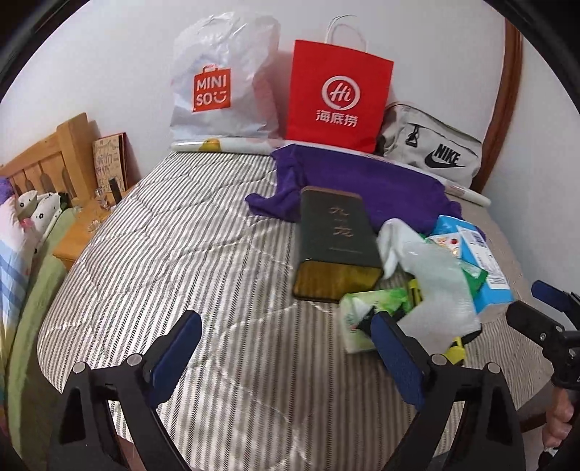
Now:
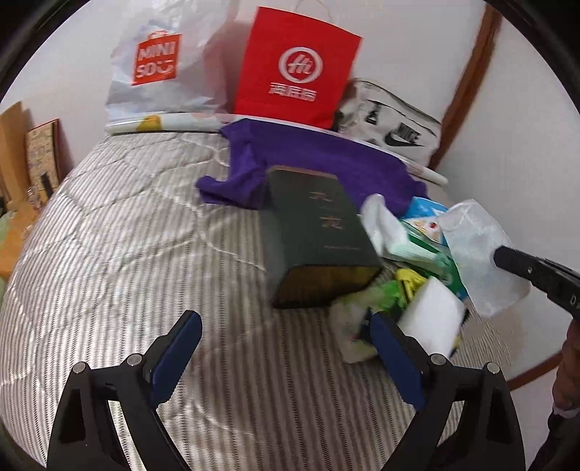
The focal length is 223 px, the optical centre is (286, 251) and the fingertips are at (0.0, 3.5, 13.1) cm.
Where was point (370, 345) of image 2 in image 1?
[369, 340]
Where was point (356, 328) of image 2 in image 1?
[357, 322]
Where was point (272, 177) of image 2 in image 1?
[303, 196]
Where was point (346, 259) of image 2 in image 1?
[348, 259]
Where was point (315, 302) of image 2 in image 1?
[330, 297]
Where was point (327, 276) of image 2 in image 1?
[338, 275]
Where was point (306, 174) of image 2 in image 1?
[332, 193]
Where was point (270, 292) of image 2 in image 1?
[292, 285]
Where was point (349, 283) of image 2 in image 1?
[357, 283]
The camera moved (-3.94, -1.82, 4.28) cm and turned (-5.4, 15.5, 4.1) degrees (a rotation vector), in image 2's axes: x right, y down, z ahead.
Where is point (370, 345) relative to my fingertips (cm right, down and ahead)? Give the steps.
Same point in image 1: (369, 340)
Lens distortion: significant, but it mostly cancels in the depth
Without the rotation = (369, 340) rotated by (5.4, -15.5, -4.1) degrees = (309, 308)
Disparity in x = 309 - 370 = -61 px
Pixels from centre = 309 - 286 = 23 px
Depth = (focal length · move right - pixels from centre · move ahead) / disparity = (223 · (-3.94) - 23 · 4.28) / (-61) = (-878.62 - 98.44) / (-61) = -977.06 / (-61) = 16.0 cm
Right of the camera ≈ 6.8 cm
Down from the camera ≈ 7.6 cm
From the fingertips = (right, down, depth) - fingertips = (6.8, 7.6, 16.0) - (0.0, 3.5, 13.1) = (6.8, 4.1, 2.9) cm
Between the fingers? no
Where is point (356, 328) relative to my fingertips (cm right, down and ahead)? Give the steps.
Same point in image 1: (357, 322)
Lens distortion: small
Without the rotation = (357, 322) rotated by (5.4, -15.5, -4.1) degrees = (297, 294)
Disparity in x = 297 - 356 = -59 px
Pixels from centre = 297 - 286 = 11 px
Depth = (focal length · move right - pixels from centre · move ahead) / disparity = (223 · (-3.94) - 11 · 4.28) / (-59) = (-878.62 - 47.08) / (-59) = -925.7 / (-59) = 15.7 cm
Right of the camera ≈ 5.3 cm
Down from the camera ≈ 5.8 cm
From the fingertips = (right, down, depth) - fingertips = (5.3, 5.8, 15.7) - (0.0, 3.5, 13.1) = (5.3, 2.3, 2.6) cm
Between the fingers? no
